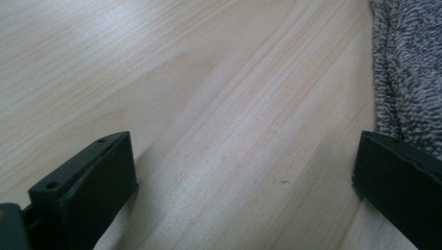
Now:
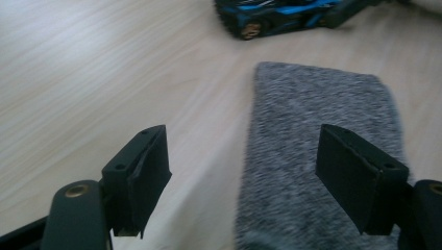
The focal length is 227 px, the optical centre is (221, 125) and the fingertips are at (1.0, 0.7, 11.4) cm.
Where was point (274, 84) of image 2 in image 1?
[412, 5]
